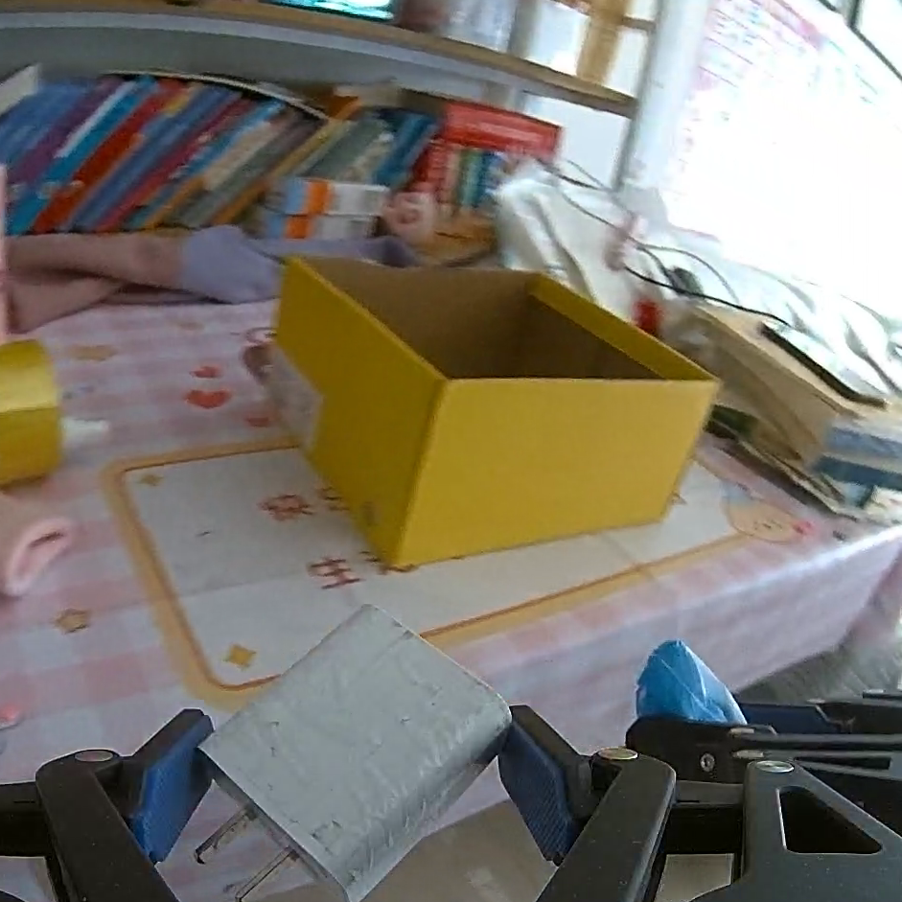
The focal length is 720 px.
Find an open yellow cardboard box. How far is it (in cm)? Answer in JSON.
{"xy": [502, 425], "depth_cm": 36.1}
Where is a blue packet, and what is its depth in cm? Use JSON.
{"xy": [684, 698], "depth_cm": 20.3}
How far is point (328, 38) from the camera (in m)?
0.70
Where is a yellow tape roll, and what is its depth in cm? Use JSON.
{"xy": [18, 410], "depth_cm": 34.4}
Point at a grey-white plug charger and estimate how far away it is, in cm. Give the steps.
Position in the image: (358, 755)
Endpoints: (264, 692), (415, 843)
Apparent span = √((415 − 264)² + (843 − 692)²) = 214 px
Actual span ≈ 3.9 cm
Distance = focal length × actual span ÷ apparent span = 720 × 3.9 ÷ 214 = 13.1 cm
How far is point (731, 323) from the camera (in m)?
0.66
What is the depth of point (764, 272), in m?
1.41
